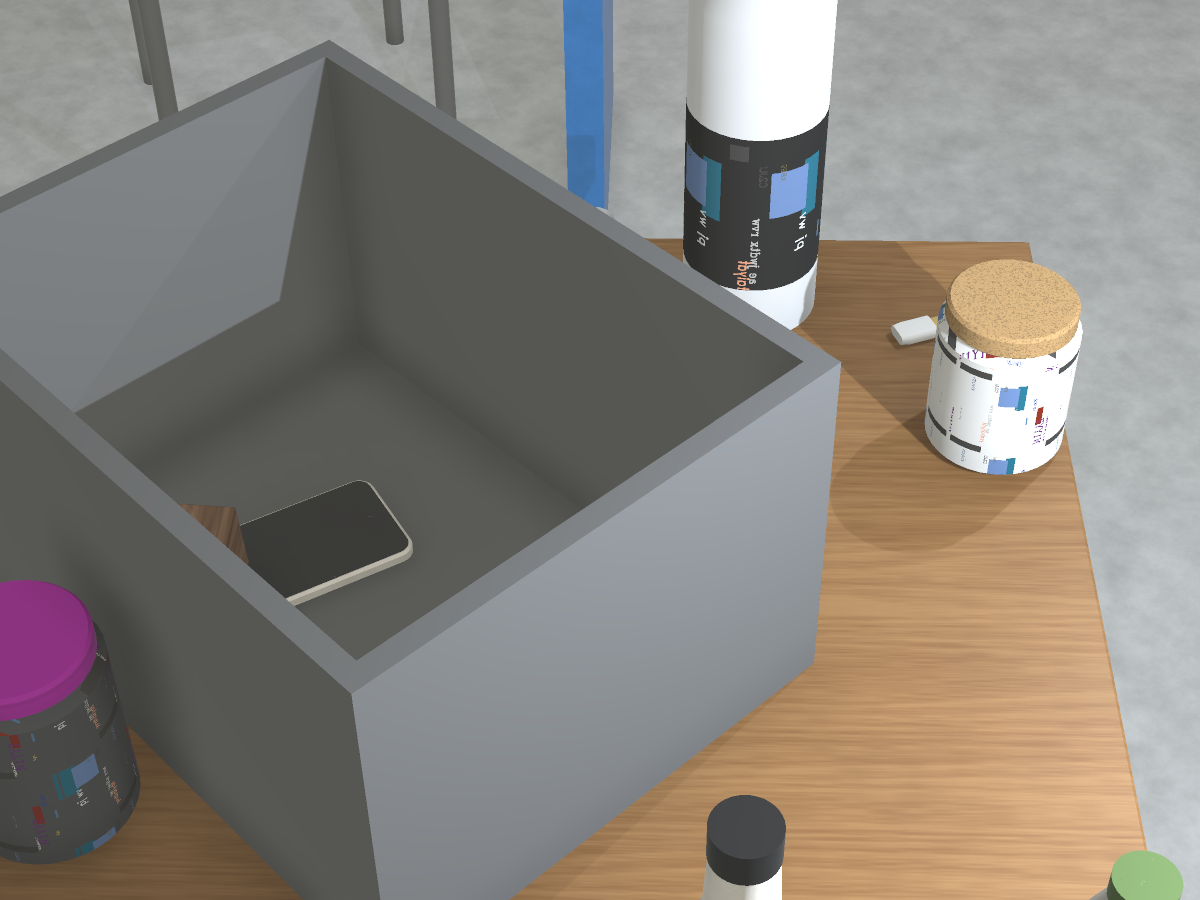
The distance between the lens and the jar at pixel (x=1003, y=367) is 1200 millimetres.
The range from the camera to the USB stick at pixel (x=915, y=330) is 1351 millimetres.
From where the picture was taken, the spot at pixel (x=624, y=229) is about 1083 millimetres away.
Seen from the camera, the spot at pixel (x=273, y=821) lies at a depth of 1019 millimetres.
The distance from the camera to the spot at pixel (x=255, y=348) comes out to 1288 millimetres.
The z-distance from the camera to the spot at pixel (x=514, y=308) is 1185 millimetres.
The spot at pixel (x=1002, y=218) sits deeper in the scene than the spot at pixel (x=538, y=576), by 2016 millimetres.
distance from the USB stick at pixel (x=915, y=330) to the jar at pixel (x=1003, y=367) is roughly 156 millimetres
